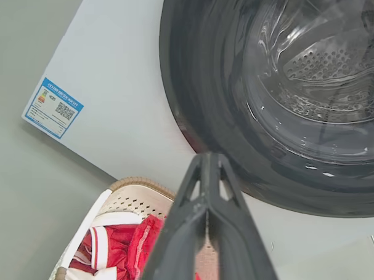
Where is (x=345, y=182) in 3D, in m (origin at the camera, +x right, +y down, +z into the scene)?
(0.244, 0.066, 0.441)

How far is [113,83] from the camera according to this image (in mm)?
445

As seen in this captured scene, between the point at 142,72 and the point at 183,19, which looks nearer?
the point at 183,19

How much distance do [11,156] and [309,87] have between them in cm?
49.9

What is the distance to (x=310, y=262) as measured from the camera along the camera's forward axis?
0.929m

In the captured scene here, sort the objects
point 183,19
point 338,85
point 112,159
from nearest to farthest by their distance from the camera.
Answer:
point 183,19 < point 338,85 < point 112,159

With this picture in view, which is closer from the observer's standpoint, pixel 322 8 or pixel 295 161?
pixel 322 8

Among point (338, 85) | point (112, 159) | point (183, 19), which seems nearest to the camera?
point (183, 19)

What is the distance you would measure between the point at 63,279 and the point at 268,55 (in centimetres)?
36.4

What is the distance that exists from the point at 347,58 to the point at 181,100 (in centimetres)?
22.3

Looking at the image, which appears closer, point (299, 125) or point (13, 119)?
point (299, 125)

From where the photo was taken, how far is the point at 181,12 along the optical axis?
0.333 m

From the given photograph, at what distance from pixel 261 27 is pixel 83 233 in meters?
0.331

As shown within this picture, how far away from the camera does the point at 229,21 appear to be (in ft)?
1.118

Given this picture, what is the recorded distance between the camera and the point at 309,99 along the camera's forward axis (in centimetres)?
41.9

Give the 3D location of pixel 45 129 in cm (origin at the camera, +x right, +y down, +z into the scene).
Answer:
(-25.4, -1.8, 55.8)

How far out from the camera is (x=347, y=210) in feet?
1.495

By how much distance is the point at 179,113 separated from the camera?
0.411 meters

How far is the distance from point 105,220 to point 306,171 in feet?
1.056

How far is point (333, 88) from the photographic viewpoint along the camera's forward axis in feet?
1.337

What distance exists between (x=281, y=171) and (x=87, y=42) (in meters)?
0.333

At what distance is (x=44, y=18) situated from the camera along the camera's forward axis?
766mm

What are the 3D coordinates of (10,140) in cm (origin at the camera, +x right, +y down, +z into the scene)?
(-31.0, 0.2, 54.4)
